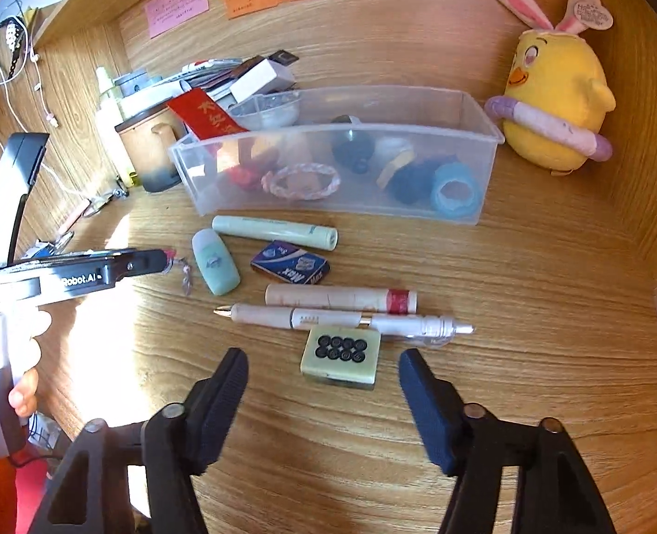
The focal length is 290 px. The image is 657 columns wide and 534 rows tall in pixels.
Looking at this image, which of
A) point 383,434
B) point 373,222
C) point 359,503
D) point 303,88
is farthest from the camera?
point 303,88

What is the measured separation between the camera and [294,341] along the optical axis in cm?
14.9

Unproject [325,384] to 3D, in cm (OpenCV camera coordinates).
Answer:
(-0.1, 5.6, 12.9)

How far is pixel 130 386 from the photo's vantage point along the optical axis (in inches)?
5.37

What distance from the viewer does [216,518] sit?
3.28 inches

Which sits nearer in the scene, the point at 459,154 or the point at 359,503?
the point at 359,503

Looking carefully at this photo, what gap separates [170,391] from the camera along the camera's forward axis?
0.437ft

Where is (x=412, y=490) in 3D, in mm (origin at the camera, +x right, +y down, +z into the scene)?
(36, 91, 87)

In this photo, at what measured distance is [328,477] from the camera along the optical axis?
97 millimetres

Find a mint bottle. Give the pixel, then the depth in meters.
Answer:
(214, 263), 0.183 meters

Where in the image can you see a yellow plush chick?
[554, 100]

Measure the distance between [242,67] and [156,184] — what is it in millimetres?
196

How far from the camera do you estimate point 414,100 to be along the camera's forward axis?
0.872 feet

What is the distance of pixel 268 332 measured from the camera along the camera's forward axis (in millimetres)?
155

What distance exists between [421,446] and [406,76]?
425 mm

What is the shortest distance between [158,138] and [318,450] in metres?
0.354

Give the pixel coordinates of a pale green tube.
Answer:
[276, 230]

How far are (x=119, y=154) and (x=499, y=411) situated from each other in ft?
1.713

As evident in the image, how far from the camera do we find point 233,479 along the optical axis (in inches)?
3.85

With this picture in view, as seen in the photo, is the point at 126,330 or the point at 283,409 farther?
the point at 126,330

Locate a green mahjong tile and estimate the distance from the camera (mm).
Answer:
[341, 353], 122 mm

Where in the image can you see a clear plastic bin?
[253,179]

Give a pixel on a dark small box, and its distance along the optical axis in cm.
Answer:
(290,267), 17.9 cm
